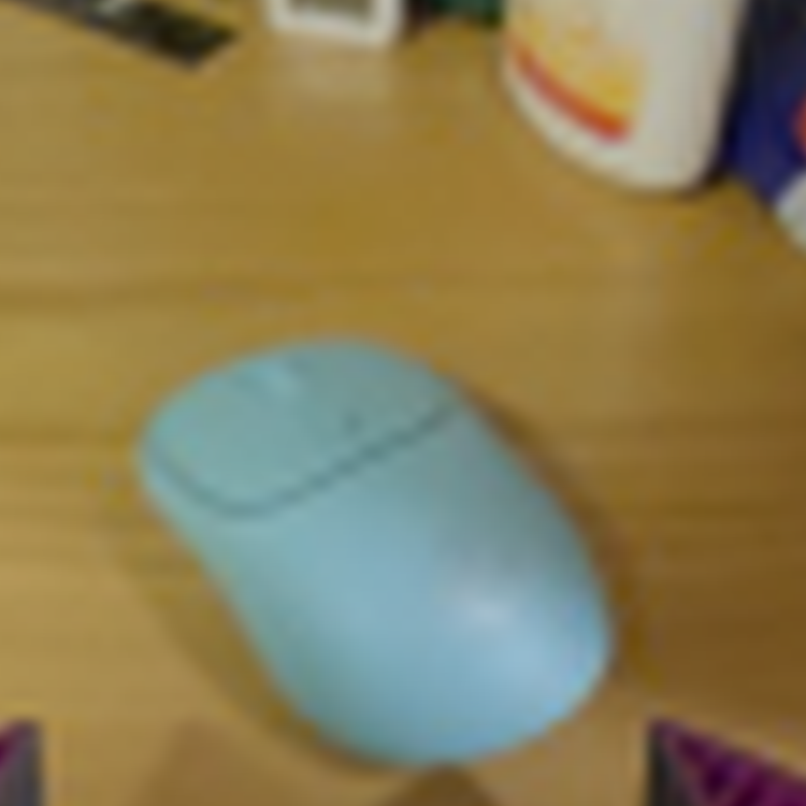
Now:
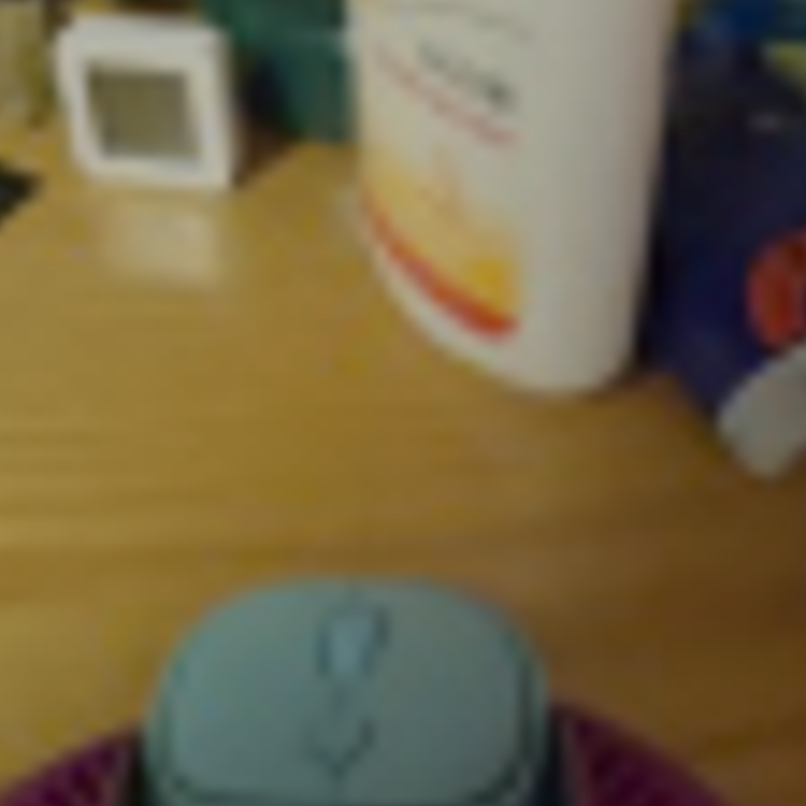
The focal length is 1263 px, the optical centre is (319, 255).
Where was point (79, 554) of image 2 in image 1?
[296, 277]
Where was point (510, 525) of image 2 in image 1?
[623, 274]
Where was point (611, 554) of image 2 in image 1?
[697, 297]
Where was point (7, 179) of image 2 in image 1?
[209, 28]
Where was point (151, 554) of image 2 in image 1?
[353, 278]
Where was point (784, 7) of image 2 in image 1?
out of view
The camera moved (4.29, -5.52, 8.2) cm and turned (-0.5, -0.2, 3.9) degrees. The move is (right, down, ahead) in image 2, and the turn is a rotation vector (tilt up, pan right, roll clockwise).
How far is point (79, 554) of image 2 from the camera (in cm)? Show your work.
In image 1: (296, 277)
Lens distortion: too large to triangulate
Depth by eye ≈ 24.0 cm
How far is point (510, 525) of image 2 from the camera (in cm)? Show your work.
In image 1: (623, 274)
Lens distortion: small
With the camera's turn undone = (623, 274) rotated by (0.5, 0.2, -3.9) degrees = (628, 242)
Parallax in y = 242 - 525 = -283 px
Pixels from centre = 242 - 255 = -13 px
Depth = (focal length · move down - pixels from centre · move ahead) / parallax = (1263 · (-5.52) - (-13) · 8.2) / (-283) = (-6971.76 - (-106.6)) / (-283) = -6865.16 / (-283) = 24.3 cm
